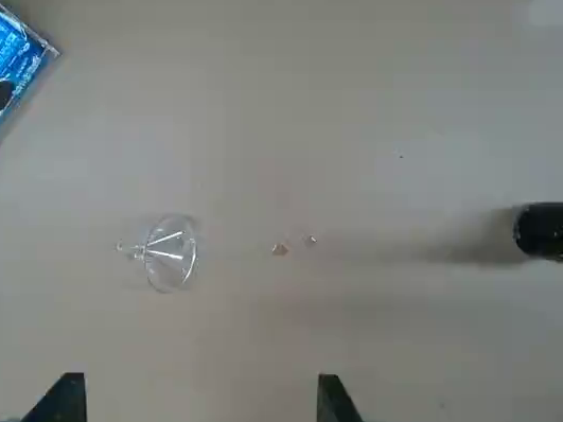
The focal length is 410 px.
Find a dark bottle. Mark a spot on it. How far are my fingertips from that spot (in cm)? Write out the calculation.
Where the fingertips would meet: at (203, 382), depth ~ 15.6 cm
Dark bottle: at (538, 226), depth ~ 57.7 cm
Ahead = object depth - fingertip depth = 57.7 - 15.6 = 42.1 cm
Right of the fingertips ~ 45.1 cm
Down from the fingertips ~ -8.2 cm
Total distance = sqrt(ahead**2 + right**2 + down**2) = sqrt(42.1**2 + 45.1**2 + (-8.2)**2) = 62.2 cm
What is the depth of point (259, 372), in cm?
65.3
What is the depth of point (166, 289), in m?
0.639
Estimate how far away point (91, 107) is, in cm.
61.0
